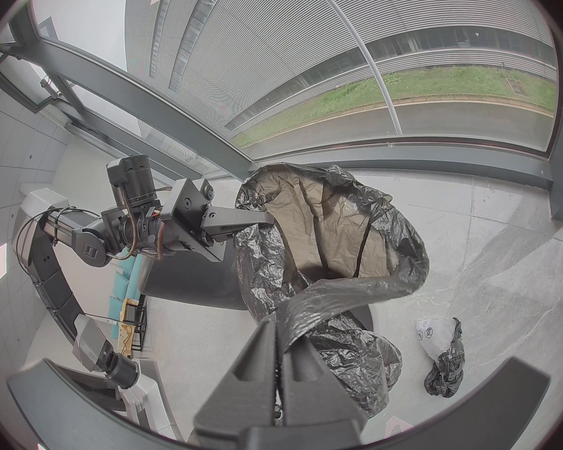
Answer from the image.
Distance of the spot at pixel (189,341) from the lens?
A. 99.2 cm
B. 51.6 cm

A

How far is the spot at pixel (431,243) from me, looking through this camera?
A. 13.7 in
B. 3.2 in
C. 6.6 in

A

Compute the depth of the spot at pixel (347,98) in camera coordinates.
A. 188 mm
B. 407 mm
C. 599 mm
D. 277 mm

B

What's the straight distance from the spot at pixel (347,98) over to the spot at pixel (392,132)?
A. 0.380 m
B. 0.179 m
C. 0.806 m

B

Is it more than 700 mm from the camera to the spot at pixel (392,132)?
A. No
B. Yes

A

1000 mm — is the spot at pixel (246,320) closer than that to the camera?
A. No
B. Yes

B

